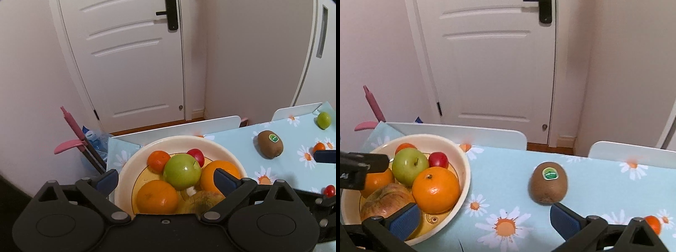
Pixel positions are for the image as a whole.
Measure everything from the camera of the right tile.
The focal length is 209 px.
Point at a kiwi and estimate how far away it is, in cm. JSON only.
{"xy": [549, 182], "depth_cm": 24.8}
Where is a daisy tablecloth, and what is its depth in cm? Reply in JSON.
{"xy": [508, 179], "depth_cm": 30.2}
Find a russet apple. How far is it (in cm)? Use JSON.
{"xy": [387, 200], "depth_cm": 19.9}
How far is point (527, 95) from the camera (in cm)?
121.0
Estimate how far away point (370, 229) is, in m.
0.074
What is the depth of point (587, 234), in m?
0.073
